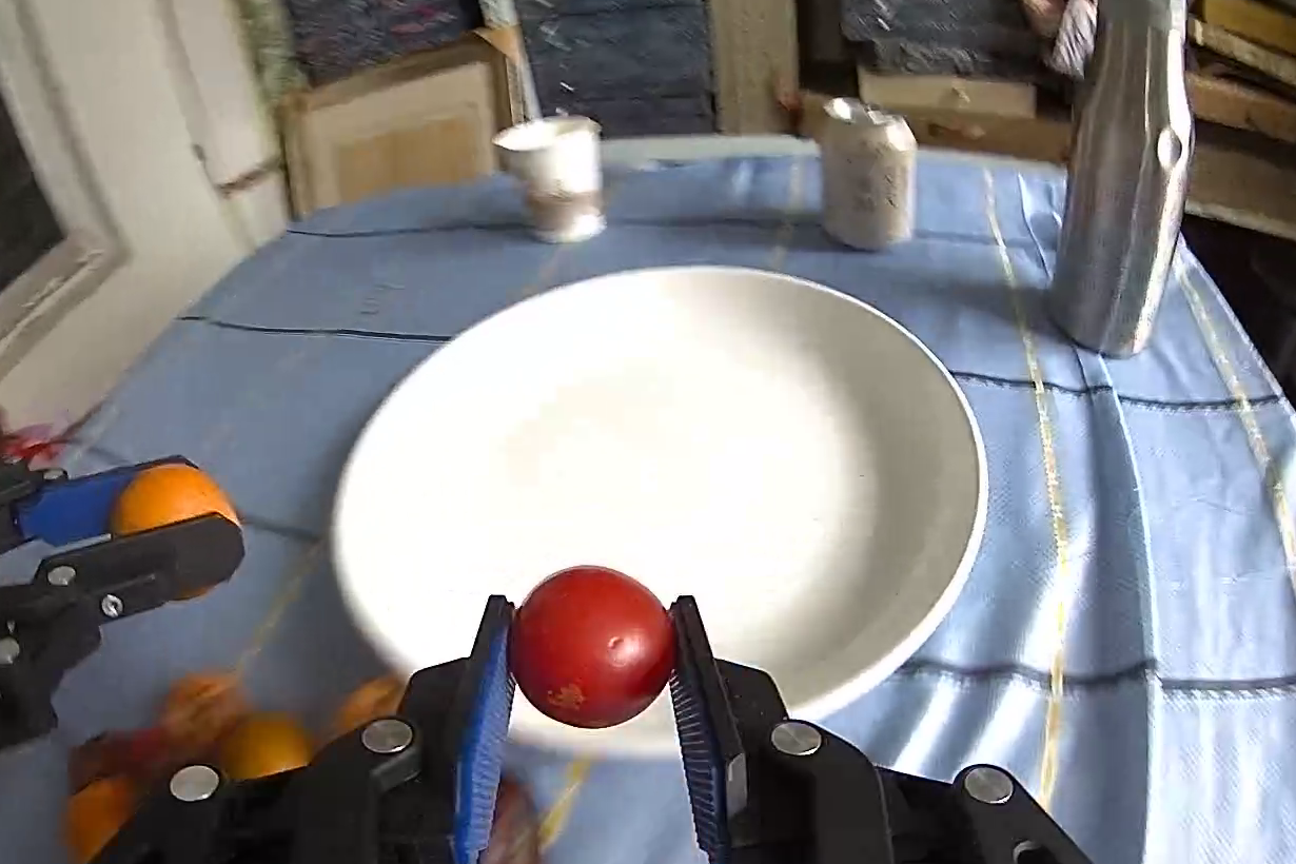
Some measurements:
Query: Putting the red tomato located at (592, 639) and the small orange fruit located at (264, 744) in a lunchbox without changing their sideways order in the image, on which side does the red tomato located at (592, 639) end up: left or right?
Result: Right.
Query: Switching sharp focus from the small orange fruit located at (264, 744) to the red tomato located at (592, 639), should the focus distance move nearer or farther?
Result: Nearer.
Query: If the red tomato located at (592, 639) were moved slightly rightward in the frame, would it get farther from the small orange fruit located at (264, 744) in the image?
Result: Yes.
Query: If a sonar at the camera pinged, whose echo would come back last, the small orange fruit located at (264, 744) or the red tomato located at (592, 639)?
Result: The small orange fruit.
